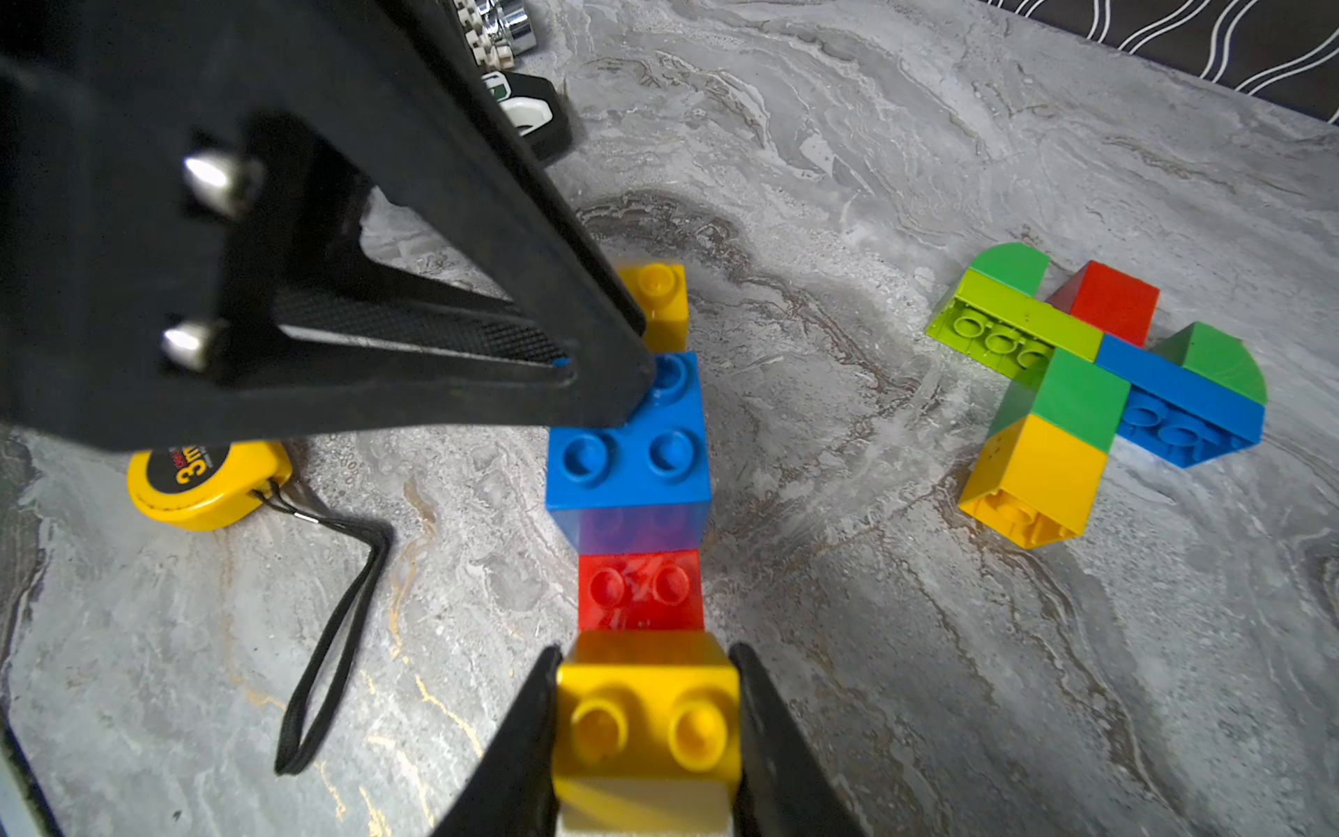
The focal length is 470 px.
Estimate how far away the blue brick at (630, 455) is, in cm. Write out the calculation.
Real span ≈ 3.0 cm
Edges: (548, 463), (706, 449)
Span in the image = √((706 - 548)² + (463 - 449)²) = 159 px
Depth = focal length × real span / span in the image = 470 × 3.0 / 159 = 8.9 cm
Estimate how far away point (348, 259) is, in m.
0.10
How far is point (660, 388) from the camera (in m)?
0.09
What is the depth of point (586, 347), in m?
0.08
